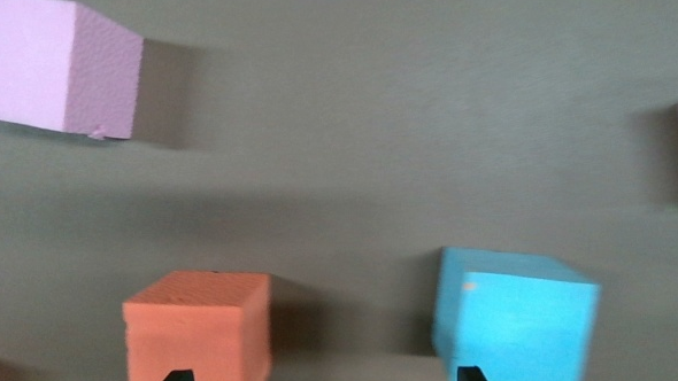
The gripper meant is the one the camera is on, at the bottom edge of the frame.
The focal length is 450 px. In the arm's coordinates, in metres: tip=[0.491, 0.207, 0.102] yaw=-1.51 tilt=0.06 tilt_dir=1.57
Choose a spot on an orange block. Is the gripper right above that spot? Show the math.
Orange block: at (201, 321)
Spot straight below the gripper: (347, 290)
Offset right in the picture ≈ -0.066 m
Offset up in the picture ≈ 0.001 m
Picture right, in the arm's axes = (cos(yaw), sin(yaw)) = (cos(-1.51), sin(-1.51)) = (0.061, -0.998)
Picture up, in the arm's axes = (-sin(yaw), cos(yaw)) = (0.998, 0.061)
Move = offset right × picture right + offset up × picture up = -0.066 × (0.061, -0.998) + 0.001 × (0.998, 0.061) = (-0.003, 0.066) m
Target = tip + move = (0.491, 0.207) + (-0.003, 0.066) = (0.488, 0.273) m
Length of the move = √((-0.003)² + 0.066²) = 0.066 m
Lined up (within 0.02 m)? 0.066 ≥ 0.02, so no
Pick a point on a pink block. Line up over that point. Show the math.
Pink block: at (61, 61)
Spot straight below the gripper: (347, 290)
Offset right in the picture ≈ -0.126 m
Offset up in the picture ≈ 0.125 m
Picture right, in the arm's axes = (cos(yaw), sin(yaw)) = (cos(-1.51), sin(-1.51)) = (0.061, -0.998)
Picture up, in the arm's axes = (-sin(yaw), cos(yaw)) = (0.998, 0.061)
Move = offset right × picture right + offset up × picture up = -0.126 × (0.061, -0.998) + 0.125 × (0.998, 0.061) = (0.117, 0.133) m
Target = tip + move = (0.491, 0.207) + (0.117, 0.133) = (0.608, 0.340) m
Length of the move = √(0.117² + 0.133²) = 0.177 m
Lined up to begin with (within 0.02 m)? 0.177 ≥ 0.02, so no
